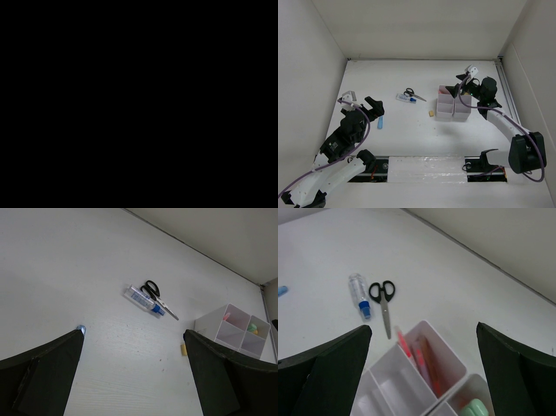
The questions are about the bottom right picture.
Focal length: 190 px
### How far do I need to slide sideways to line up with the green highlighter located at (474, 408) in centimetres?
Right by 5.5 cm.

